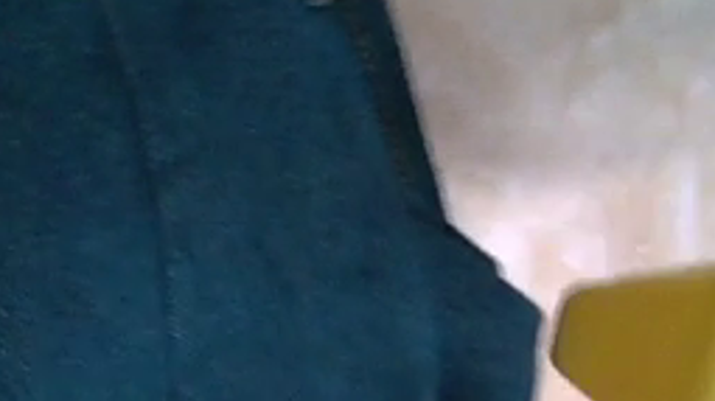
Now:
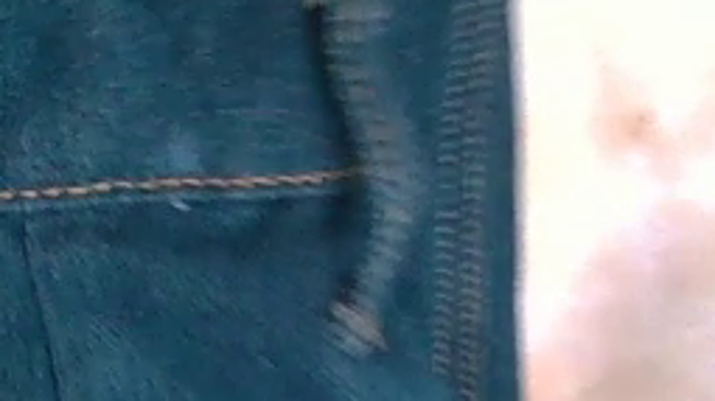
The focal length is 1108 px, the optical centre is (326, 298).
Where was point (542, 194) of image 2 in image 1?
out of view
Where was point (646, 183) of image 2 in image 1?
out of view
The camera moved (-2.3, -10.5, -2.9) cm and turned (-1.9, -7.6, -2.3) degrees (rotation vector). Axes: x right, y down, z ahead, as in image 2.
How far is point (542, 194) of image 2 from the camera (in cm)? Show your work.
Match in image 1: out of view, so can't triangulate
Depth ≈ 27.8 cm
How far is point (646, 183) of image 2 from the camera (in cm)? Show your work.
Match in image 1: out of view, so can't triangulate
Depth ≈ 30.3 cm
